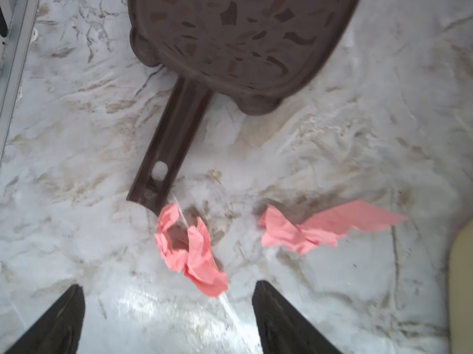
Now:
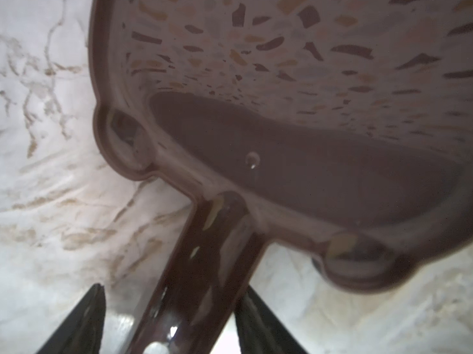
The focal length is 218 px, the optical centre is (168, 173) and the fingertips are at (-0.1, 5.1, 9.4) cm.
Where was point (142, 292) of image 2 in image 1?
[149, 134]
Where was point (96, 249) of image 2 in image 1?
[124, 112]
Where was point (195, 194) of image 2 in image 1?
[177, 72]
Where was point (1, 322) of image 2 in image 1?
[69, 157]
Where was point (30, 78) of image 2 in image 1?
[90, 19]
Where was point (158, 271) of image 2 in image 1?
[158, 122]
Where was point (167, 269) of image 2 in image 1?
[162, 117]
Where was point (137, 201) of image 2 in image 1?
[148, 85]
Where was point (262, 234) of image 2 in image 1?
[209, 89]
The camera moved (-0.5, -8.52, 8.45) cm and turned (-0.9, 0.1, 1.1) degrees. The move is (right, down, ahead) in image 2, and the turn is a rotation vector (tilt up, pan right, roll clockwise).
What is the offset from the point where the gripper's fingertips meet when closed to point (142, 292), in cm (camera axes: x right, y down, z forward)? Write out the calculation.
In image 1: (149, 134)
Lens distortion: small
Without the rotation = (149, 134) rotated by (0.9, -0.1, -1.1) degrees = (148, 131)
Shift in y = 131 − 292 = -161 px
Pixels from centre = 131 − 173 = -42 px
Depth = (focal length × move down − pixels from centre × move ahead) / shift = (218 × (-8.52) − (-42) × 8.45) / (-161) = (-1857.36 − (-354.9)) / (-161) = -1502.46 / (-161) = 9.3 cm
Right of the camera ≈ -1.1 cm
Down from the camera ≈ 4.7 cm
Offset = (right, down, depth) − fingertips = (-1.1, 4.7, 9.3) − (-0.1, 5.1, 9.4) = (-1.0, -0.4, -0.1) cm
Between the fingers? yes
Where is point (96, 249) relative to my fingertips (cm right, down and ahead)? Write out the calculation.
In image 1: (124, 112)
Lens distortion: small, but non-square pixels can throw off triangulation
Estimated depth ≈ 10.2 cm
Right of the camera ≈ -3.4 cm
Down from the camera ≈ 3.3 cm
Offset = (right, down, depth) − fingertips = (-3.4, 3.3, 10.2) − (-0.1, 5.1, 9.4) = (-3.3, -1.8, 0.8) cm
Between the fingers? no
